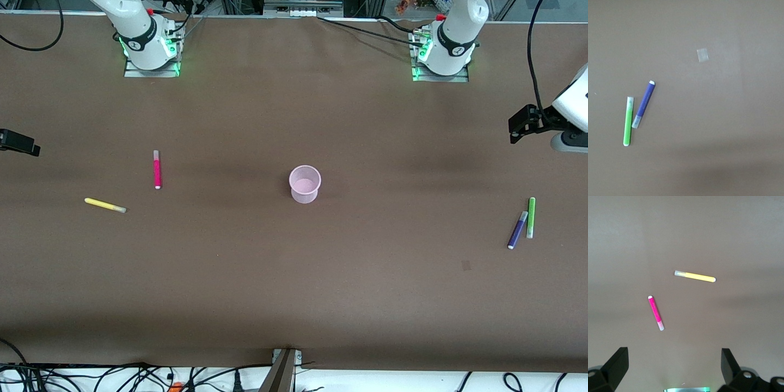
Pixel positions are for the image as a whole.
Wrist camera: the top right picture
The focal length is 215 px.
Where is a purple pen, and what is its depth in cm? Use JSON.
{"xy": [643, 104], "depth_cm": 54.1}
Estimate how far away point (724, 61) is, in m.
0.515
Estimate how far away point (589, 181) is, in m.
0.589
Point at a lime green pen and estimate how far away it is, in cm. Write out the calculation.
Location: (629, 121)
Edges: (626, 146), (630, 96)
Size in the image = sqrt((630 - 626)^2 + (146 - 96)^2) = 50 px
Actual size: about 13.0 cm
Distance = focal length * actual size / size in the image = 215 * 13.0 / 50 = 55.9 cm
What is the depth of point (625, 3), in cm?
50.7
